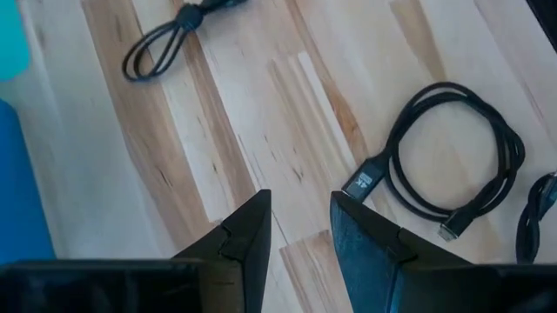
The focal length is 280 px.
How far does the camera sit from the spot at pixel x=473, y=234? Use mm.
Around 238 millimetres.
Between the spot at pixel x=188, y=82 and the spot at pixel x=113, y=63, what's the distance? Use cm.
Around 7.0 centimetres.
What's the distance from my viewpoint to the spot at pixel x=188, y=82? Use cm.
Around 24.9 centimetres.
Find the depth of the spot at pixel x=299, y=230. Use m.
Around 0.232 metres.
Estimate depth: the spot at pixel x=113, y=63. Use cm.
Around 24.9 centimetres.
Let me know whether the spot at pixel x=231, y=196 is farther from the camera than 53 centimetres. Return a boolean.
False
